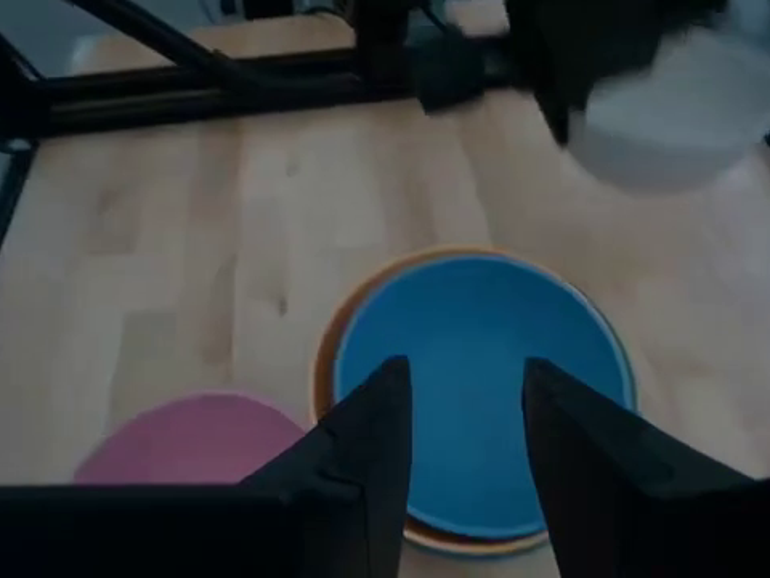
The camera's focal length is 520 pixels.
In camera terms, does the TCP go up or down to point at the orange bowl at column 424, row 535? down
For alignment with the orange bowl, what lateral step should the arm take? left: 5mm
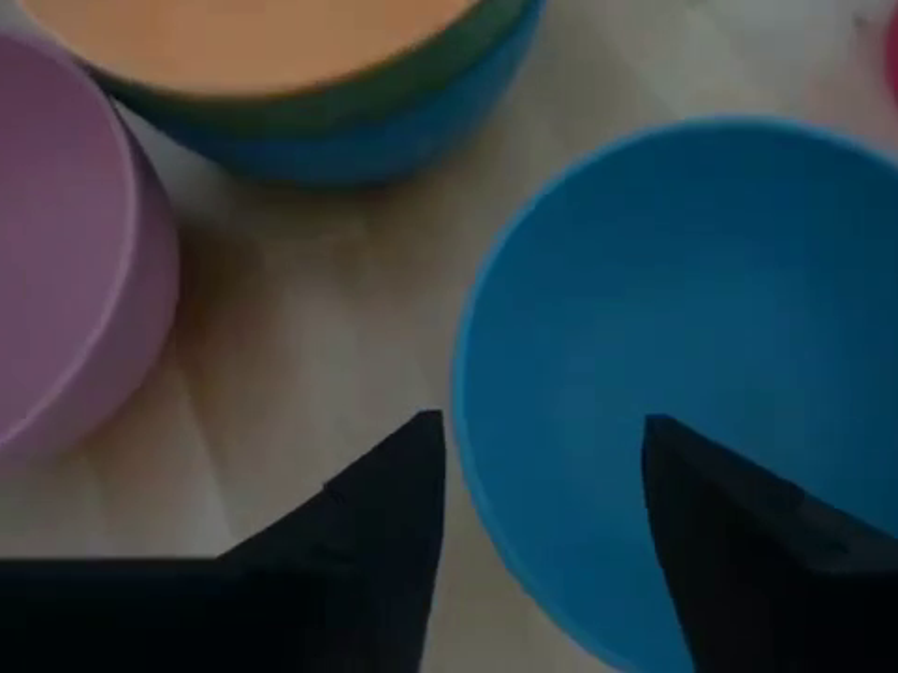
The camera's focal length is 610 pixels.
In camera terms, does the TCP go up or down to point at the green bowl at column 311, row 113? up
For alignment with the green bowl at column 311, row 113, what lateral step should the arm take? left: 55mm
